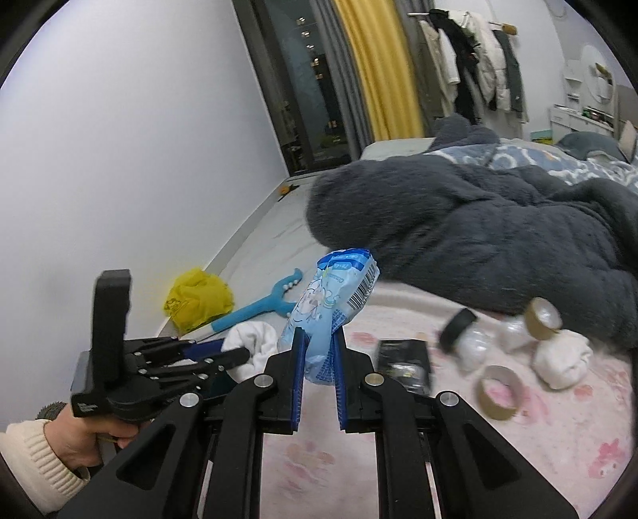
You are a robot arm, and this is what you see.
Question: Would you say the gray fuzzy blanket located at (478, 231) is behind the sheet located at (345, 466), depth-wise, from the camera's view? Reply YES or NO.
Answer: YES

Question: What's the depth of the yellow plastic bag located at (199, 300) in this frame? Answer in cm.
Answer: 97.2 centimeters

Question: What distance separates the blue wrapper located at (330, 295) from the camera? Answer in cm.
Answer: 11.9 centimeters

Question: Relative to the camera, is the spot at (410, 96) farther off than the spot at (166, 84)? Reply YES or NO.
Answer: YES

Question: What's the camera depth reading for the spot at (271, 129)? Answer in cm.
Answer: 202.5 centimeters

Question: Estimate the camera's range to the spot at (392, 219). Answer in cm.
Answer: 27.7 centimeters

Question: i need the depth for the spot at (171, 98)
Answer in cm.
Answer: 92.9 centimeters

